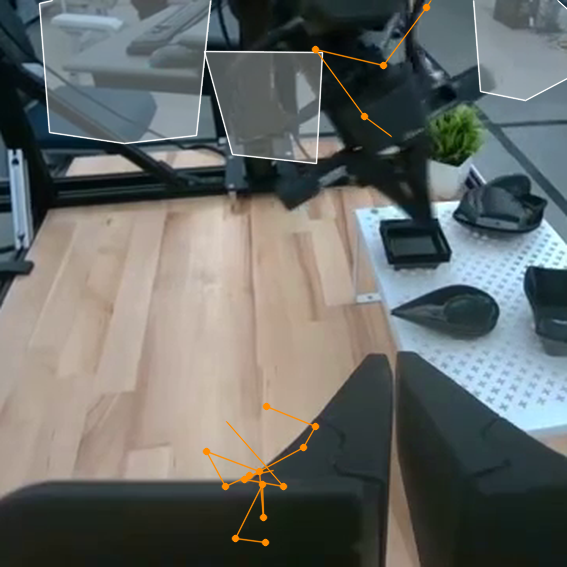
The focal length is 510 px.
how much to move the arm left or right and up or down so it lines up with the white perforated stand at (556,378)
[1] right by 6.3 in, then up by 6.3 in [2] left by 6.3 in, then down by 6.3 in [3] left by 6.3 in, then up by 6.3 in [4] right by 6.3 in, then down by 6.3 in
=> 4
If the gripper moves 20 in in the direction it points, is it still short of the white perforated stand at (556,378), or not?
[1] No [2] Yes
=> 1
